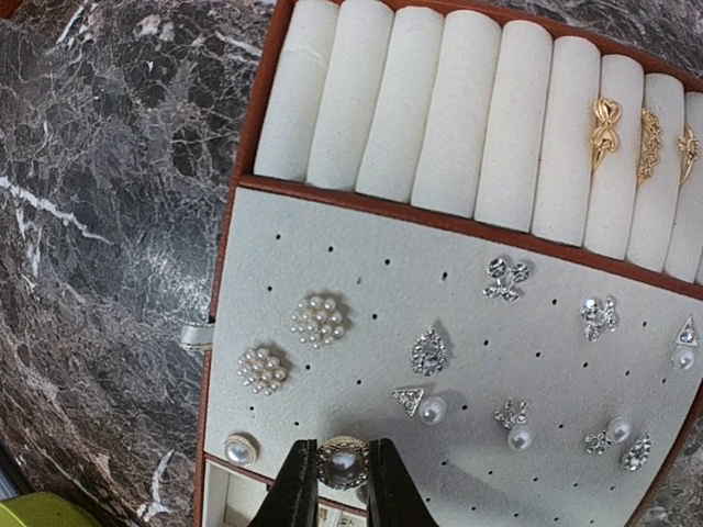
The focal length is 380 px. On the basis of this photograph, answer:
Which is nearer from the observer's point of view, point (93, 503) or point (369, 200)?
point (369, 200)

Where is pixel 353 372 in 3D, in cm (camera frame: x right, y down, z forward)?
(0.3, 2.8, 9.6)

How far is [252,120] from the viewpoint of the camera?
0.097 metres

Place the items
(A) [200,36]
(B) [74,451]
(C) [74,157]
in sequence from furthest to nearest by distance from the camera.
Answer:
(B) [74,451], (C) [74,157], (A) [200,36]

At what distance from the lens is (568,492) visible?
0.084 m

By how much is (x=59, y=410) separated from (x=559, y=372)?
0.797ft

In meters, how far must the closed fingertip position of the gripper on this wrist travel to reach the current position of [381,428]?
0.013

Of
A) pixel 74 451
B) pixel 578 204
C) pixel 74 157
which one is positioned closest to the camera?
pixel 578 204

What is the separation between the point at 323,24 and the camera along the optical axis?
0.092 m

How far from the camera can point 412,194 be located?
0.091 meters

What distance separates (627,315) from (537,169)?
0.148ft

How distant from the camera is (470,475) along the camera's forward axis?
0.299 feet

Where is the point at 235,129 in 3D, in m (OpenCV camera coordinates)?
(-0.037, -0.048, 0.123)

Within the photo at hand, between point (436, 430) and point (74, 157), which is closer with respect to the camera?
point (436, 430)

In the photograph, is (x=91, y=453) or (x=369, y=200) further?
(x=91, y=453)

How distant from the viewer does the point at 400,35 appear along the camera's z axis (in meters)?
0.088

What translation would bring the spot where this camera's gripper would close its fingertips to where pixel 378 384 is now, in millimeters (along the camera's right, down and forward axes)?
(9, -20, 1)

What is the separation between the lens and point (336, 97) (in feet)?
0.305

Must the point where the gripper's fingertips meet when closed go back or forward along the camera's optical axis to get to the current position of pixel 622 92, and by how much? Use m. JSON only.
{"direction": "back", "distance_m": 0.020}

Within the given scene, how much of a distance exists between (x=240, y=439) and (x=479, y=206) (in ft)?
0.313

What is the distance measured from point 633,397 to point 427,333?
0.064 m

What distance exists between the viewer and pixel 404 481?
0.227ft

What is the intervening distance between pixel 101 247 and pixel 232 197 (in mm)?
89

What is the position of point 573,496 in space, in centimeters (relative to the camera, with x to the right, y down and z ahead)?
(7.1, 7.0, 8.4)

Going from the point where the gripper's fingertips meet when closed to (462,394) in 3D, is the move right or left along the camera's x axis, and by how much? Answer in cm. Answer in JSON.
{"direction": "right", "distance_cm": 3.1}

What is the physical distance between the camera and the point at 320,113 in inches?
3.73

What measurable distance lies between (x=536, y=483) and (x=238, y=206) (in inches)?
4.59
